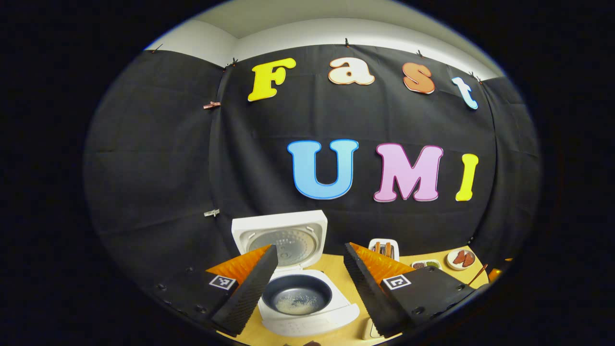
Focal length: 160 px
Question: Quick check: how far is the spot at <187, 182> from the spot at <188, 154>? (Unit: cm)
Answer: 17.7 cm

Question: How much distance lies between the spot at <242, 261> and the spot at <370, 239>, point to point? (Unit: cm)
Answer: 74.4 cm

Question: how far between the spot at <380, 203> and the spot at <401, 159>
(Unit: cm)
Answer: 25.6 cm

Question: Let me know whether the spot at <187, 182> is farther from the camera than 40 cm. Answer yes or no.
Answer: yes

